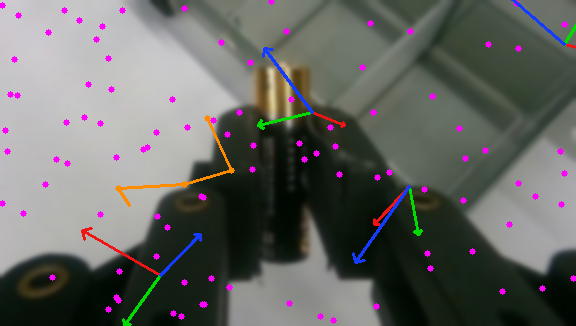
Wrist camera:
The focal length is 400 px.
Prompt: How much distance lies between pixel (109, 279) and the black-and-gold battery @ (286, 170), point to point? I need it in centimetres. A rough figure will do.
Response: 5

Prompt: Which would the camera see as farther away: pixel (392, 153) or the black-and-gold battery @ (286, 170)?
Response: pixel (392, 153)

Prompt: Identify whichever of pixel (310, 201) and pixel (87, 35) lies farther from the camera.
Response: pixel (87, 35)

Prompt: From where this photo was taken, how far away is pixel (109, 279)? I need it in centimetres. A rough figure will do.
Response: 6

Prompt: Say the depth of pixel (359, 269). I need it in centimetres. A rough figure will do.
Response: 8

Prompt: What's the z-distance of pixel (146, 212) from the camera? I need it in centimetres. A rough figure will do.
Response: 17

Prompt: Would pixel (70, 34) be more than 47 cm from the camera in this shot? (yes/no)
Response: No.

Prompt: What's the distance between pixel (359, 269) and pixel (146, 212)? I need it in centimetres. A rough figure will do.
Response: 11

